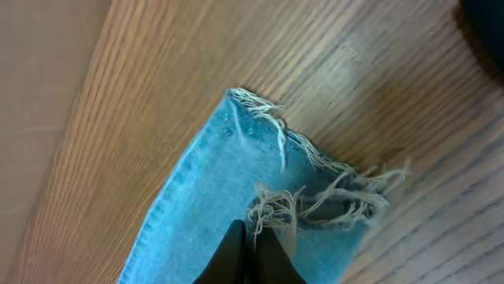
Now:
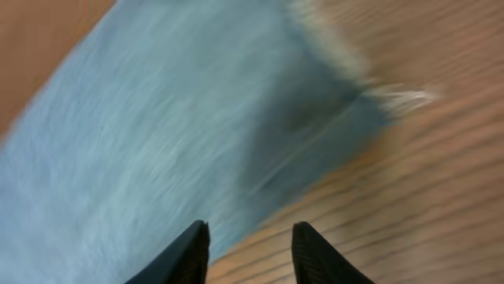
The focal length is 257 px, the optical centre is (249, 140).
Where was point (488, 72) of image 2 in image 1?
[455, 123]
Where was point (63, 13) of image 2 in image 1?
[121, 160]
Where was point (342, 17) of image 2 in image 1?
[307, 112]
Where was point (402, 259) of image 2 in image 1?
out of view
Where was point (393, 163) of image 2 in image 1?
[401, 221]
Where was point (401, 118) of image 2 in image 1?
[391, 181]
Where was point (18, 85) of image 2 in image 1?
[108, 214]
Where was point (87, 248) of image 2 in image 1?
out of view
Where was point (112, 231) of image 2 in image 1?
out of view
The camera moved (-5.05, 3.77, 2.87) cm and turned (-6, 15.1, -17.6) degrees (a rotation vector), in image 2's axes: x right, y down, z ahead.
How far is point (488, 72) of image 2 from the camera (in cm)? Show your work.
In image 1: (455, 123)
Lens distortion: small
Without the rotation = (455, 123) rotated by (6, -15.1, 17.6) degrees = (362, 145)
Shift in x = 362 - 488 = -126 px
Pixels from centre = 362 - 249 = 113 px
Depth = (focal length · move right - pixels from centre · move ahead) / shift = (257 · (-5.05) - 113 · 2.87) / (-126) = (-1297.85 - 324.31) / (-126) = -1622.16 / (-126) = 12.9 cm
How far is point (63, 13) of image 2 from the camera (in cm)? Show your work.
In image 1: (121, 160)
Lens distortion: small
Without the rotation = (121, 160) rotated by (6, -15.1, 17.6) degrees = (25, 75)
Shift in y = 75 - 13 = 62 px
Pixels from centre = 75 - 140 = -65 px
Depth = (focal length · move down - pixels from centre · move ahead) / shift = (257 · 3.77 - (-65) · 2.87) / 62 = (968.89 - (-186.55)) / 62 = 1155.44 / 62 = 18.6 cm
